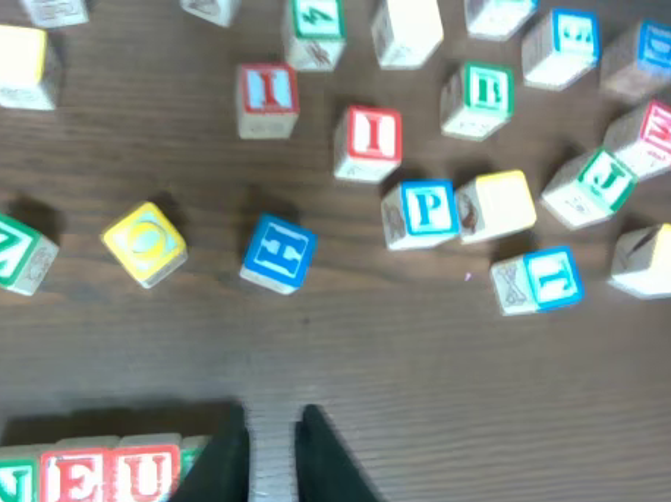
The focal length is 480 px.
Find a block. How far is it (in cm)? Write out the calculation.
Pixel: (142, 240)
Edges: (122, 264), (171, 224)
Apparent span = √((171 - 122)² + (264 - 224)²) = 63 px
Physical span ≈ 3.0 cm
Depth = focal length × physical span / apparent span = 480 × 3.0 / 63 = 22.9 cm
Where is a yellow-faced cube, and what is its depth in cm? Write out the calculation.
Pixel: (494, 198)
Edges: (485, 174), (500, 234)
Apparent span = √((500 - 485)² + (234 - 174)²) = 62 px
Physical span ≈ 3.4 cm
Depth = focal length × physical span / apparent span = 480 × 3.4 / 62 = 26.3 cm
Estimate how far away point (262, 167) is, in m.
0.277
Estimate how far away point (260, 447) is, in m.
0.251
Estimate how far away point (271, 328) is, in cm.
26.2
